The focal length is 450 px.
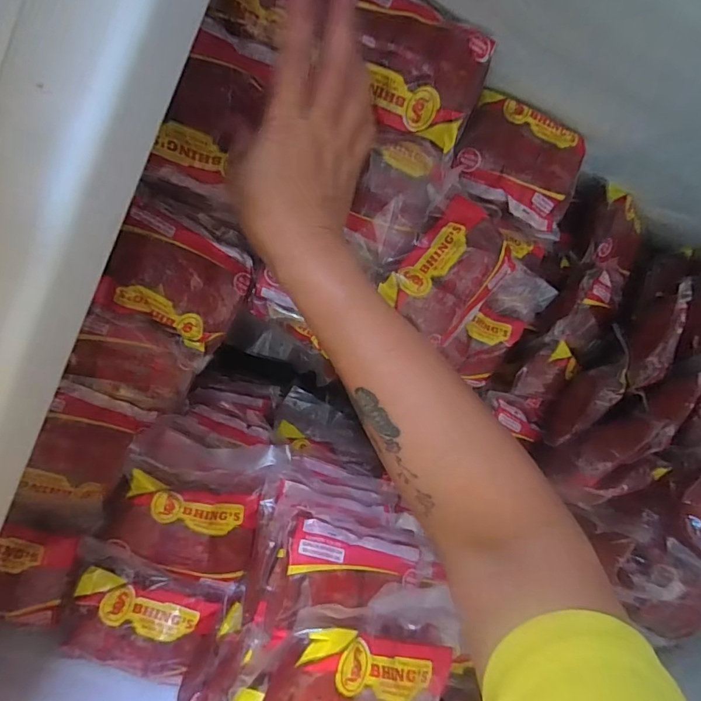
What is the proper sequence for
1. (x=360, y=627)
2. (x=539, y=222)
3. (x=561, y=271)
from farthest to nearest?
1. (x=561, y=271)
2. (x=539, y=222)
3. (x=360, y=627)

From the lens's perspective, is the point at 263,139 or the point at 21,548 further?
the point at 21,548

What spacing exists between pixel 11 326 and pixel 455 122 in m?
0.321

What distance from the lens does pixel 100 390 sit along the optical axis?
1.309 ft

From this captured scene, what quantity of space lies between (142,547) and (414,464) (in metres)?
0.260

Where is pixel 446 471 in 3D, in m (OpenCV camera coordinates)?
(0.052, 0.066, 0.243)

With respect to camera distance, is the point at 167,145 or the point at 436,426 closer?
the point at 436,426

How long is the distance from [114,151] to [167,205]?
17.5 cm

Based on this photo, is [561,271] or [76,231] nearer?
[76,231]

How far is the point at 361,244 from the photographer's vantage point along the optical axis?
0.364m

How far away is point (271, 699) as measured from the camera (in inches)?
11.02

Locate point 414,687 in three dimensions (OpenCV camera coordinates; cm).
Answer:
(4.3, 22.9, 30.5)

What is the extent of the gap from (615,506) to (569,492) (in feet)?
0.329

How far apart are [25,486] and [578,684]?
396mm

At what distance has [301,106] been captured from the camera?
0.264m

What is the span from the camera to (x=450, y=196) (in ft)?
1.206

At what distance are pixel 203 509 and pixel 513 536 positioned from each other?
0.252 m

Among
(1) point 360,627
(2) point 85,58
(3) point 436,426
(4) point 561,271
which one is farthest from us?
(4) point 561,271

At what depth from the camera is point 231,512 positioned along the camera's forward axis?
0.388 meters

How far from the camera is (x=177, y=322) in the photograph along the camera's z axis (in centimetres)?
38.5

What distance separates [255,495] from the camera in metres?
0.398

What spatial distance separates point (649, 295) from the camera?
55.6 centimetres

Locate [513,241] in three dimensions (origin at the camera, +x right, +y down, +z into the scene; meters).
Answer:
(0.162, -0.109, 0.446)
